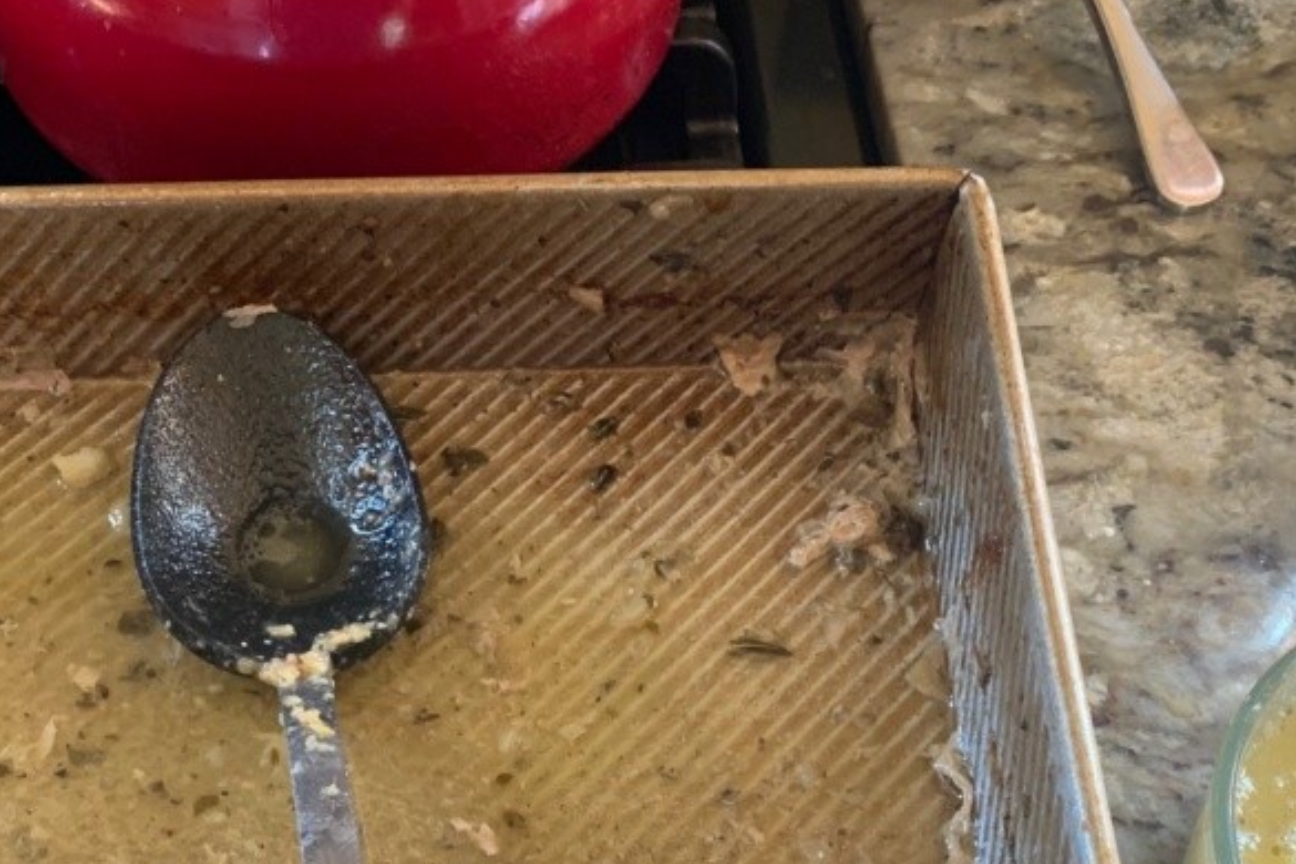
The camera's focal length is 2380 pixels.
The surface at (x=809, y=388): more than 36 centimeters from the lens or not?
yes
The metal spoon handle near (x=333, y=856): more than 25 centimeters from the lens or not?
yes
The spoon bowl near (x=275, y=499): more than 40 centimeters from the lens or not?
yes
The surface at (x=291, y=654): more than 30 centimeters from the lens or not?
yes
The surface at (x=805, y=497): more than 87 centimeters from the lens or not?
no
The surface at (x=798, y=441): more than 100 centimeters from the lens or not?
no
